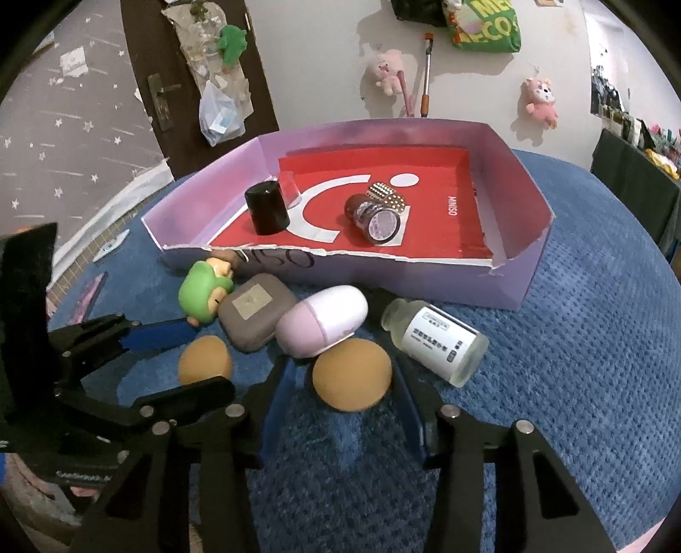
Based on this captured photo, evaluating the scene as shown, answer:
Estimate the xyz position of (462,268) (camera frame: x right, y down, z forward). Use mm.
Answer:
(60, -14, 119)

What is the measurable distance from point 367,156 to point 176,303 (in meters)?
0.27

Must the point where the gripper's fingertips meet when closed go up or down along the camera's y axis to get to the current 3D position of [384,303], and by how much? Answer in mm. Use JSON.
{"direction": "up", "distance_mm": 32}

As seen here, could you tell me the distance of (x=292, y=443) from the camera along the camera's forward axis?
113 mm

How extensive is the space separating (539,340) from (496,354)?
0.108ft

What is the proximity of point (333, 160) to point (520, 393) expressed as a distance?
0.32 m

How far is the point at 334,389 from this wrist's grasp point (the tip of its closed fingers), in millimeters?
18

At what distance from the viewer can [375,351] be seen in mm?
120

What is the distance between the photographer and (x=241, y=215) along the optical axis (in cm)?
28.6

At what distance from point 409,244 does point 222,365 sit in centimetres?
15.3

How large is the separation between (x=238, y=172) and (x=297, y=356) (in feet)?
0.98

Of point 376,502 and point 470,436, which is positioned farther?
point 376,502

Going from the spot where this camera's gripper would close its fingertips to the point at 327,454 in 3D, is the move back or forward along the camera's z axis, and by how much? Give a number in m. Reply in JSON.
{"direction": "back", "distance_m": 0.023}

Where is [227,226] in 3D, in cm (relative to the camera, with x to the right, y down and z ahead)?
(-12.9, -7.8, 27.1)

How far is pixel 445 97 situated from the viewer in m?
0.90

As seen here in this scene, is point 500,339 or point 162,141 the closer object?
point 500,339

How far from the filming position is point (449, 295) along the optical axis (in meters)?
0.14

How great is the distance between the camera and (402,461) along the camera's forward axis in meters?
0.10

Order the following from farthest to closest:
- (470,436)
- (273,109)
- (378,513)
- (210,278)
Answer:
(273,109) > (210,278) > (378,513) > (470,436)

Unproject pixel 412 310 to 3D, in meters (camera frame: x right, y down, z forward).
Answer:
(0.035, 0.008, 0.125)

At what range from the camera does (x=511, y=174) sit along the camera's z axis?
149 mm

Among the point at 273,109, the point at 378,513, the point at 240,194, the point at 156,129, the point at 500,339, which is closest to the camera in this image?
the point at 378,513

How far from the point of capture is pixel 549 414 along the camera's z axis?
91 millimetres

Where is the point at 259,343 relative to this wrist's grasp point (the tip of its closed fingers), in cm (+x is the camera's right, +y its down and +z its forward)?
(-5.0, -0.8, 1.9)

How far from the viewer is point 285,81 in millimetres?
1059

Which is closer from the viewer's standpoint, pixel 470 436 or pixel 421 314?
pixel 470 436

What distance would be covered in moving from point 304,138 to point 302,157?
28 mm
